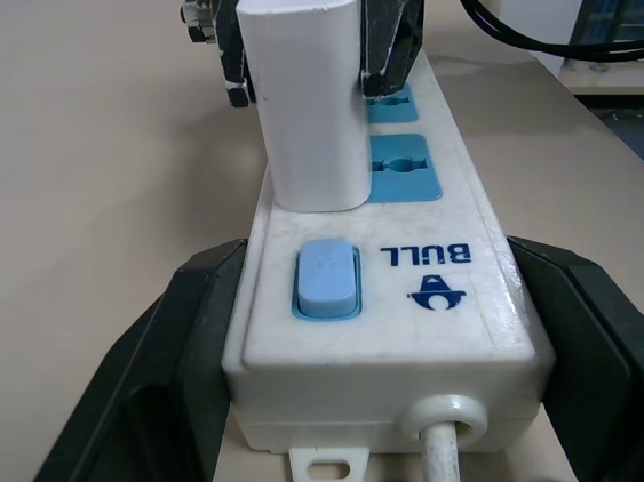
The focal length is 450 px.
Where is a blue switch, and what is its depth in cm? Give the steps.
Location: (326, 276)
Edge pixels: (295, 279), (359, 279)
Span in the image = 359 - 295 = 64 px
True span ≈ 1.2 cm
Distance = focal length × true span / span in the image = 450 × 1.2 / 64 = 8.4 cm
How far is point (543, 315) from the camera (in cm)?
8.1
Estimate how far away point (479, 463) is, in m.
0.091
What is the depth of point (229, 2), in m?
0.106
